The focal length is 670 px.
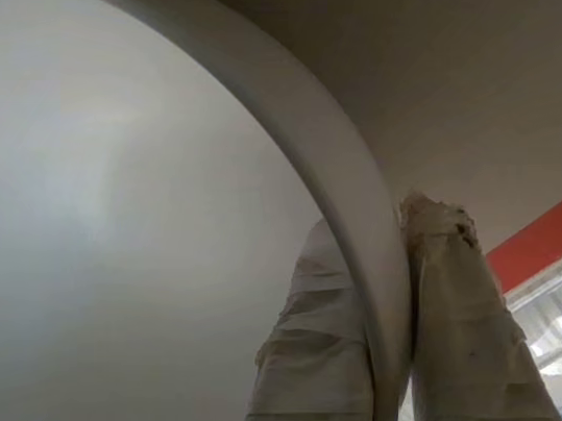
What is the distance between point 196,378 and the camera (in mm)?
167

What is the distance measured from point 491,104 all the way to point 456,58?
0.038ft

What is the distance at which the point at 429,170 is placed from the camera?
5.60 inches

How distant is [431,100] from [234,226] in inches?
2.04

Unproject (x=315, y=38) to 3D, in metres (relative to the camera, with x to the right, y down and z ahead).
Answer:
(0.008, -0.037, 0.147)

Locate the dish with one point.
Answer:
[25,225]

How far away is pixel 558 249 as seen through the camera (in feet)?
0.44

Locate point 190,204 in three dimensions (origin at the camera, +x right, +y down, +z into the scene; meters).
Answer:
(-0.021, -0.001, 0.158)

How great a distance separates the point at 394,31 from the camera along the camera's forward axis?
0.14 metres

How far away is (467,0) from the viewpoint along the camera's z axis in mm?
129

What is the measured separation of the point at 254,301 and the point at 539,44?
0.273 ft

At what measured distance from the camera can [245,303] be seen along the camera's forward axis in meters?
0.16

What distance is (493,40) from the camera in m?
0.13

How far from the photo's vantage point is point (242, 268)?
0.16 meters
